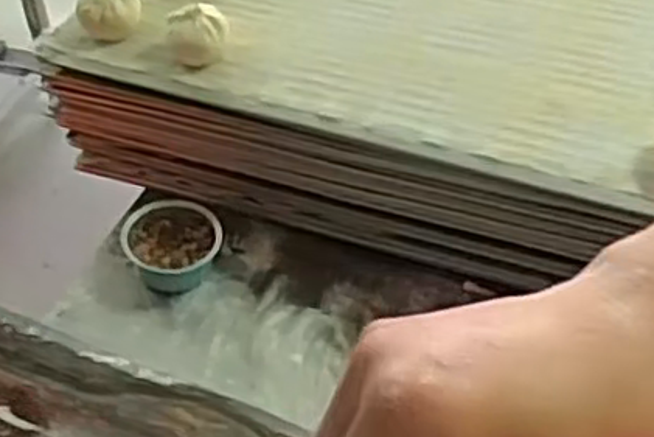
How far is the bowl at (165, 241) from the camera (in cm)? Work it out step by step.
Edges: (118, 243), (223, 243)
Physical size ≈ 8.9 cm
Size in the image = 223 − 118 = 105 px
Focal length ≈ 980 px
Distance = focal length × physical size ÷ size in the image = 980 × 8.9 ÷ 105 = 83.1 cm
